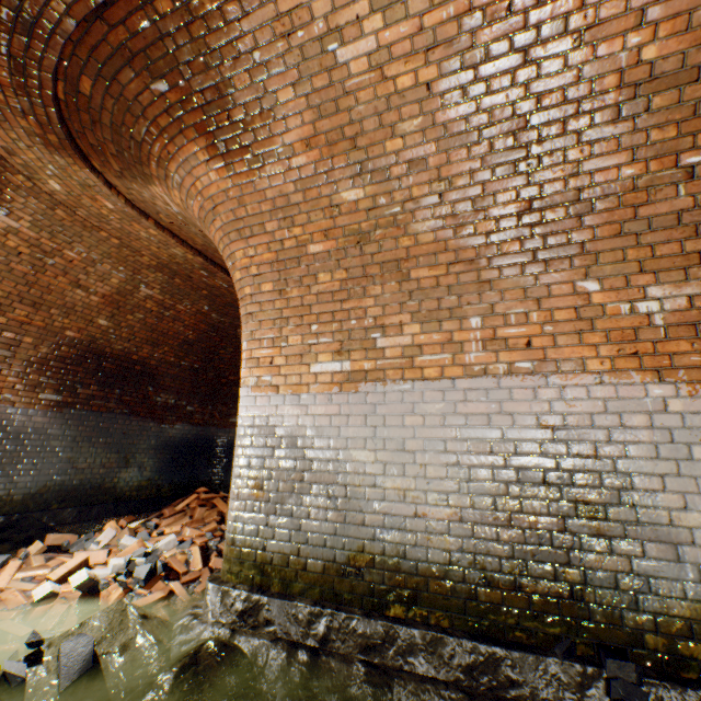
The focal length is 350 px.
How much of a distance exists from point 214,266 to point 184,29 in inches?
144

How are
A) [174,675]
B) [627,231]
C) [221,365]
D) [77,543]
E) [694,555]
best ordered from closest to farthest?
[694,555], [174,675], [627,231], [77,543], [221,365]

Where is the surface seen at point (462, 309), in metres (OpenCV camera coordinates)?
(0.88, -0.32, 2.76)

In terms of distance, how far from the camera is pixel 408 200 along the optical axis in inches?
113

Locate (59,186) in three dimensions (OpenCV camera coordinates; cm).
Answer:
(-351, -197, 423)

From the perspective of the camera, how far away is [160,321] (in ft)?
23.7

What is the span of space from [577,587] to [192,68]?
4575 mm

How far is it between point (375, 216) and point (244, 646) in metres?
3.42

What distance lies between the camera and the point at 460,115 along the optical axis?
8.41 ft

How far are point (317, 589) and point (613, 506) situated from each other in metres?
2.12

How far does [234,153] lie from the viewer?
316 cm

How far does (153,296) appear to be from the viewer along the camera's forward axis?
22.0ft

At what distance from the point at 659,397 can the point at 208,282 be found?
6.49 metres

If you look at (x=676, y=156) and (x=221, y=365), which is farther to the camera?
(x=221, y=365)

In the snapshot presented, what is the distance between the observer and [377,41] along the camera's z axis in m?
2.45

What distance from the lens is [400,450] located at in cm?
270

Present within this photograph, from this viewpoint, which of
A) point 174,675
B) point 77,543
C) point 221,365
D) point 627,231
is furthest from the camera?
point 221,365

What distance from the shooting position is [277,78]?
2729 mm

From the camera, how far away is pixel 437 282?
286 cm

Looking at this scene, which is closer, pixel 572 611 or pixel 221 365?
pixel 572 611

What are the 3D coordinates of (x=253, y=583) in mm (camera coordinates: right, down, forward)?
(-790, 1898, 2857)

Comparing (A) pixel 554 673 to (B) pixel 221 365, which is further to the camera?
(B) pixel 221 365

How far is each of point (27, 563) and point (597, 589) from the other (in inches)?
191
